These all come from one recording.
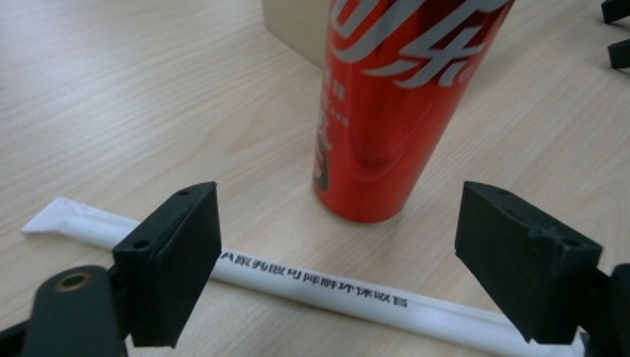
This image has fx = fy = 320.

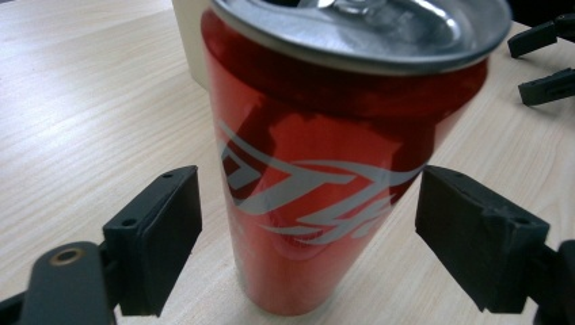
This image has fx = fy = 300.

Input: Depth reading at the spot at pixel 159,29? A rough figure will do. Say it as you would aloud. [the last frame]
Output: Three hundred nineteen millimetres
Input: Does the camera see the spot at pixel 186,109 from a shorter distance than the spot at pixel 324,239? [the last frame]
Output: No
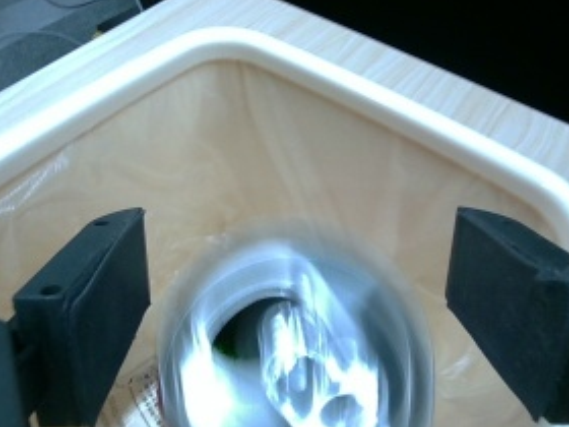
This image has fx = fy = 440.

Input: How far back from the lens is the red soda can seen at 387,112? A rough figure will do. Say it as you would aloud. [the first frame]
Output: One hundred twenty millimetres
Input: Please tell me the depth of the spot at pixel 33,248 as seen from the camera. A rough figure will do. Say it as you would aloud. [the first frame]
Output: One hundred sixty-one millimetres
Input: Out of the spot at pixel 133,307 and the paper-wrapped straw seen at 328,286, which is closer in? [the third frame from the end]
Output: The spot at pixel 133,307
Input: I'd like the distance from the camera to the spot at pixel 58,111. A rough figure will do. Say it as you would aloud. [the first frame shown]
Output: Two hundred eighteen millimetres
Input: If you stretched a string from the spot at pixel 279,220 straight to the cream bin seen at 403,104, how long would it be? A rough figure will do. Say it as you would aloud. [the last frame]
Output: Ninety-six millimetres
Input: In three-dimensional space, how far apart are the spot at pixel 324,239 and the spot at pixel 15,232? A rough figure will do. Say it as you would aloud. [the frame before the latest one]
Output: One hundred eighty-four millimetres
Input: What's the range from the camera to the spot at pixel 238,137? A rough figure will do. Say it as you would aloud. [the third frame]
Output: One hundred ninety-nine millimetres
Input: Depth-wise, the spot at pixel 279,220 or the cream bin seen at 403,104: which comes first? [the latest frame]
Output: The cream bin seen at 403,104
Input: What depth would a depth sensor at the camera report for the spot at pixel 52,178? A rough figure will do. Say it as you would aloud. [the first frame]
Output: One hundred eighty-six millimetres
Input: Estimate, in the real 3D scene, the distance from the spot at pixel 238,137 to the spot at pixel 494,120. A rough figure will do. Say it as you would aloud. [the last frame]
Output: Two hundred seventy-three millimetres
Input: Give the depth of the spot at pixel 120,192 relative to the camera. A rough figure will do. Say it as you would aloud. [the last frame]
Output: One hundred seventy-two millimetres
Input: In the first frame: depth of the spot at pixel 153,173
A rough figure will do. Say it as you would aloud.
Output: One hundred ninety-three millimetres
